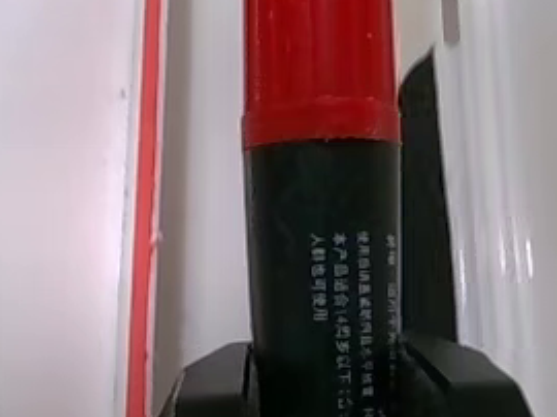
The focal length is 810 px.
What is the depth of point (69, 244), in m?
0.15
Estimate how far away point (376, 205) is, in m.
0.09
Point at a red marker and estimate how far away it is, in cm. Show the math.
Position in the image: (318, 17)
Edge pixels: (254, 331), (398, 328)
Size in the image = √((398 − 254)² + (331 − 328)²) = 144 px
Actual size ≈ 1.6 cm
Distance from the camera = focal length × actual size / size in the image = 810 × 1.6 / 144 = 9.0 cm
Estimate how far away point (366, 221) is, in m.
0.09
